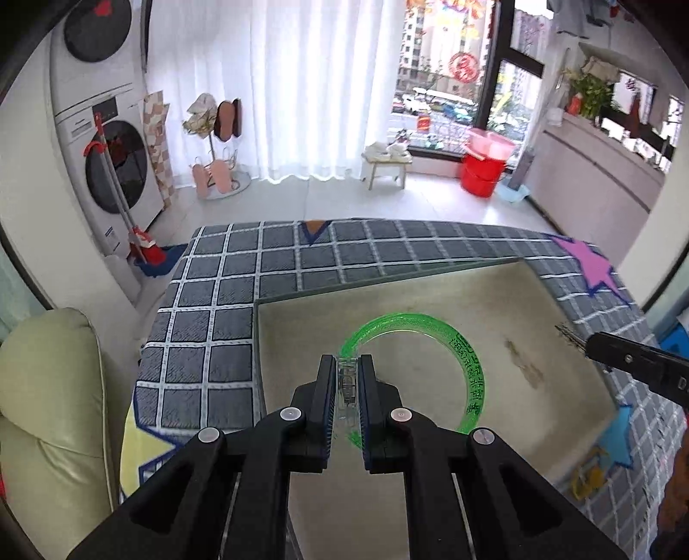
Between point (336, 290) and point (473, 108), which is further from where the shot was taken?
point (473, 108)
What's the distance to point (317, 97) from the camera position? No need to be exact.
roughly 4 ft
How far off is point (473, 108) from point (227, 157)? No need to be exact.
roughly 6 ft
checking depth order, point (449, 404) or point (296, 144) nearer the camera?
point (449, 404)
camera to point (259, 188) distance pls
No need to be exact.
roughly 5 ft
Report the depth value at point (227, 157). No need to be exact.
roughly 5 ft
